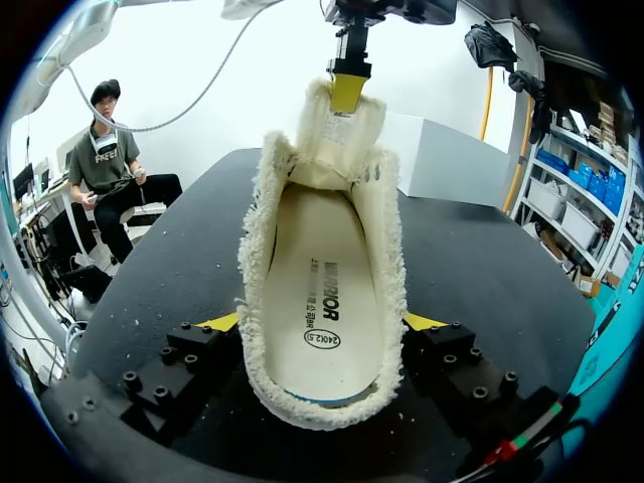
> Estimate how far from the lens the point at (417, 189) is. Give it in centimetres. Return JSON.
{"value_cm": 34.1}
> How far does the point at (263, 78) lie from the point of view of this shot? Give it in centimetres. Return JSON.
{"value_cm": 102.4}
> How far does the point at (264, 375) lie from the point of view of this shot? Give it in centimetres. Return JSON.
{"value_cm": 6.3}
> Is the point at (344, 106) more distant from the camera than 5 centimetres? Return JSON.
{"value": true}
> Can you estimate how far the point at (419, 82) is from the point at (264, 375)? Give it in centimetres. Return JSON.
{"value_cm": 169.7}
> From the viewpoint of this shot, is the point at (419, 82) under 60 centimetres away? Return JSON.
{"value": false}
